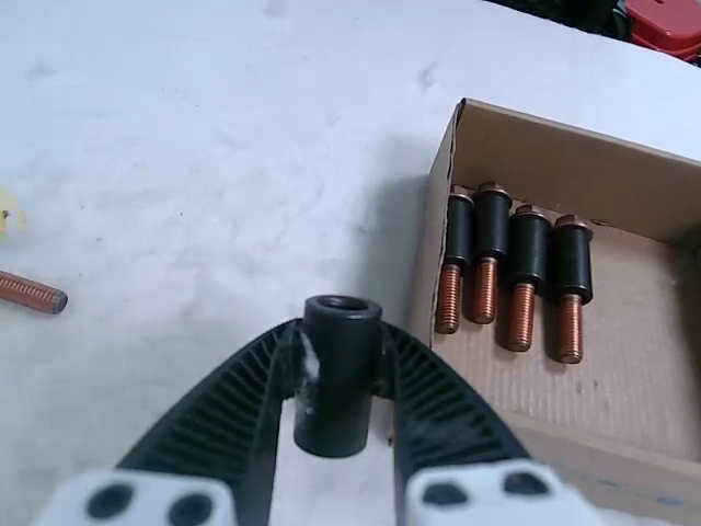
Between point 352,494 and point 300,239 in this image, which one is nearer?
point 352,494

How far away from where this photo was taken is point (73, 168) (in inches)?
9.23

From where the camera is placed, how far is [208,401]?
10.0 centimetres

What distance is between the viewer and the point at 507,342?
21.2 centimetres

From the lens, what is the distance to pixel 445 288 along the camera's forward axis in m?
0.215

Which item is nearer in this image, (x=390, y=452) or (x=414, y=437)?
(x=414, y=437)

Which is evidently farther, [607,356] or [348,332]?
[607,356]

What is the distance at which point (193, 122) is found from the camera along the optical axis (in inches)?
10.42

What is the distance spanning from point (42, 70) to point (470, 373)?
0.275 meters

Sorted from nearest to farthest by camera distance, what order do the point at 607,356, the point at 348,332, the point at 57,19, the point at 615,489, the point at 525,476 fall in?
the point at 525,476 → the point at 348,332 → the point at 615,489 → the point at 607,356 → the point at 57,19

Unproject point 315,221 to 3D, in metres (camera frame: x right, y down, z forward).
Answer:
(-0.022, -0.020, 0.238)

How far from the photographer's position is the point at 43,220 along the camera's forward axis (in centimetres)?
21.5

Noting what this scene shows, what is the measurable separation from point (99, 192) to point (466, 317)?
0.579ft

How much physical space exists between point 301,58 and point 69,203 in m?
0.165

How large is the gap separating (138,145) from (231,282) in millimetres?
95

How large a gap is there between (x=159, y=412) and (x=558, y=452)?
136mm

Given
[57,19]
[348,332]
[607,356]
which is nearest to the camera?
[348,332]

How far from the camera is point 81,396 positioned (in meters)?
0.176

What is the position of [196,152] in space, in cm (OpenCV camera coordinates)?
(-8.4, -5.6, 25.2)

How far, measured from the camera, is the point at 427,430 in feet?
0.299

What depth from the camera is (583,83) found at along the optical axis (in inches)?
13.62

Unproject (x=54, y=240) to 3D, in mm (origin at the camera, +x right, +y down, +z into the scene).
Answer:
(-130, -10, 210)

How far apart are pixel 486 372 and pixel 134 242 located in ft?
0.527
